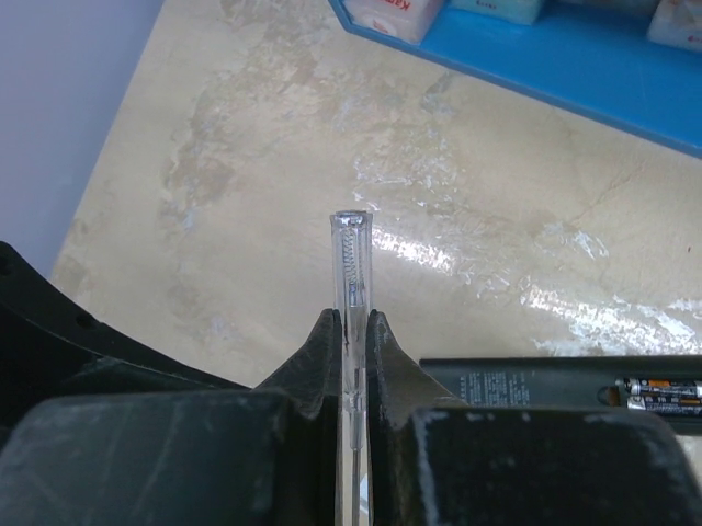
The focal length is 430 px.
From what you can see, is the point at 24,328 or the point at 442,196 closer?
the point at 24,328

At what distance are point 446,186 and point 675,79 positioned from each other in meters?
0.161

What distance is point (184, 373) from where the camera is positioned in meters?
0.155

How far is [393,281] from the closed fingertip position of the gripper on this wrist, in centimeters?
19.0

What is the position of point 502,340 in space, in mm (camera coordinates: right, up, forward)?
(101, -50, 303)

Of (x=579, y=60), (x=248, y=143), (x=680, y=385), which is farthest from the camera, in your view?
(x=248, y=143)

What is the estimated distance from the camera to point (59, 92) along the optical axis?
1.446 ft

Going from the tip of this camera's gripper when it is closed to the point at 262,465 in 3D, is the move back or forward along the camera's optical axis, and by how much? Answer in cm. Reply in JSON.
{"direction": "back", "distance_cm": 11.6}

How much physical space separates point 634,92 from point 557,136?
0.053 meters

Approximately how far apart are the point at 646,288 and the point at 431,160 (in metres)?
0.175

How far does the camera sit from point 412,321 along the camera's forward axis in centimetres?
32.7

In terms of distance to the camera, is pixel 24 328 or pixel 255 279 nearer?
pixel 24 328

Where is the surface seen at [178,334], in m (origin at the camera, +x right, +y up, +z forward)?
(-0.168, -0.060, 0.399)

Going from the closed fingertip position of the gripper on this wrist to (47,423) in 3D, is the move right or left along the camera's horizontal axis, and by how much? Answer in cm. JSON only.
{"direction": "left", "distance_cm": 2.3}

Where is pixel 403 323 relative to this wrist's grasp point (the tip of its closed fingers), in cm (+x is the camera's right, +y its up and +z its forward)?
(3.4, -2.3, 18.0)

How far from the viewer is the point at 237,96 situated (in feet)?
1.370

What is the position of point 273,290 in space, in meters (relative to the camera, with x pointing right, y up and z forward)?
(-0.074, -0.018, 0.371)

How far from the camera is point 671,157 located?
28.4 centimetres

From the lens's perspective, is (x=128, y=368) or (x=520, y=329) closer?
(x=128, y=368)

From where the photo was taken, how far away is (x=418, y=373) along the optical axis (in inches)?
3.65

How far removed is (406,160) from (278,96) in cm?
14.5

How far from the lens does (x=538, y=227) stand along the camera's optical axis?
307mm

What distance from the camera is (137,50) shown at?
1.585 ft

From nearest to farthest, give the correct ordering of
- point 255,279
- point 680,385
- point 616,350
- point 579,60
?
1. point 680,385
2. point 616,350
3. point 579,60
4. point 255,279

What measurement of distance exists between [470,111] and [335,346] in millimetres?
285

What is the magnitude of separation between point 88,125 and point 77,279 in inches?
6.72

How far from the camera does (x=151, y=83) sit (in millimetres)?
461
